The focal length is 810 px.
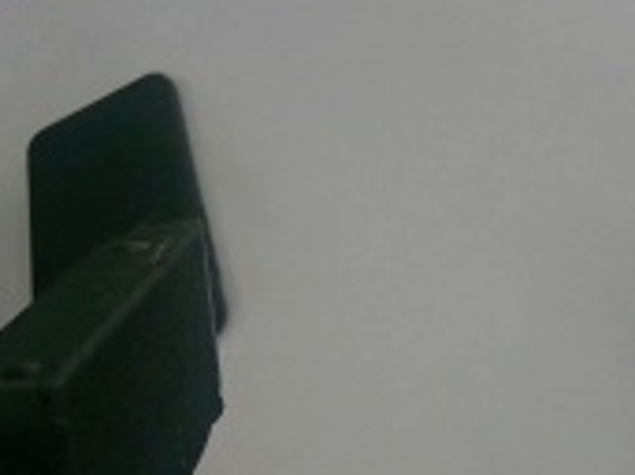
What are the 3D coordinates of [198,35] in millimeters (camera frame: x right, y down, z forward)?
(-58, -102, 433)

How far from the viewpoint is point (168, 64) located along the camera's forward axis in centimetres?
42.6

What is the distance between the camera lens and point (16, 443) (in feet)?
0.24

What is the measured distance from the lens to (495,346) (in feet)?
0.82

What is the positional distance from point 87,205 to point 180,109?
0.06 meters

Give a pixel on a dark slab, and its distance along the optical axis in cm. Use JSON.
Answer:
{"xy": [109, 179], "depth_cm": 36.8}

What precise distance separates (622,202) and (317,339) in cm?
11.4

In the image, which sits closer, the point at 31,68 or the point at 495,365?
the point at 495,365

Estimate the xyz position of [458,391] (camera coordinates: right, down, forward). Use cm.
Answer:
(4.4, 4.8, 24.6)

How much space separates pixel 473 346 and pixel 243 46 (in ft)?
0.72

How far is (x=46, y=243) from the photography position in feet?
1.19

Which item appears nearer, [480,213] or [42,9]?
[480,213]

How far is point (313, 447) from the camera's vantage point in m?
0.26

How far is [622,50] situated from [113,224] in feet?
0.71

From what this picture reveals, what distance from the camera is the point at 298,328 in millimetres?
289

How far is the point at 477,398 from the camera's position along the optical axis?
24.2cm

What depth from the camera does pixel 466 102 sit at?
32.2 cm

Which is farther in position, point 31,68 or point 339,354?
point 31,68
